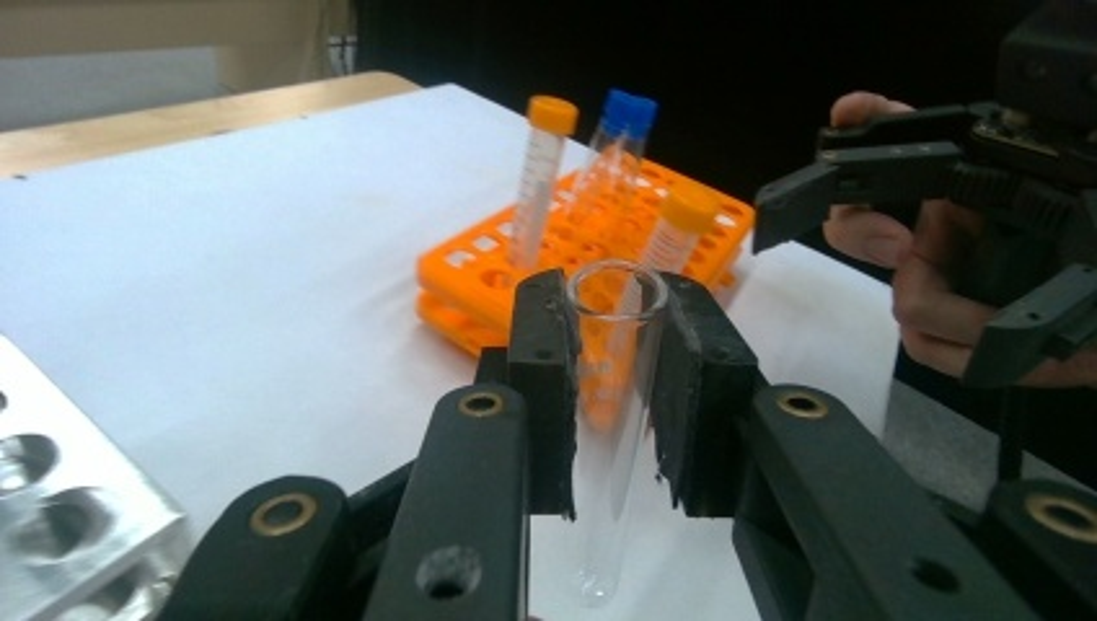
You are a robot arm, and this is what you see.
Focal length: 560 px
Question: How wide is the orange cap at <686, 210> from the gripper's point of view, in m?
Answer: That'd be about 0.018m.

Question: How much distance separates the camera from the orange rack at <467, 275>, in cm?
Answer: Maybe 27.5cm.

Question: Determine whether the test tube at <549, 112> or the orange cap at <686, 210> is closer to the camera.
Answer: The orange cap is closer.

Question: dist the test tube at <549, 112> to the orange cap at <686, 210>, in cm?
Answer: That's roughly 8.3cm.

